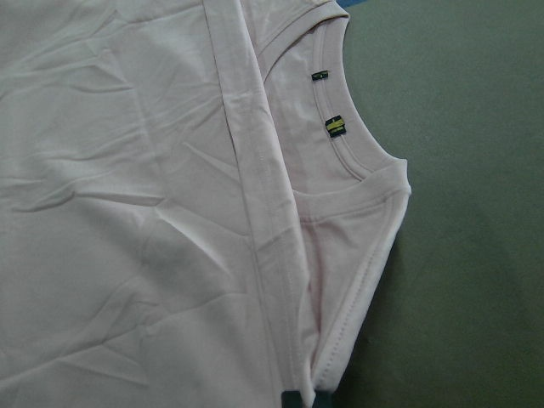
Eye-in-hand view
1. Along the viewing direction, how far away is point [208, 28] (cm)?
That's 34.1 cm.
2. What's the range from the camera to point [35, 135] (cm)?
34.6 cm, roughly.
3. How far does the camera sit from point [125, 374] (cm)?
Maybe 25.4 cm.
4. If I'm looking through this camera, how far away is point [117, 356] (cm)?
I'd estimate 25.9 cm.
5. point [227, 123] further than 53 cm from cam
No.
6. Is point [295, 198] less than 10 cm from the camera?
No.
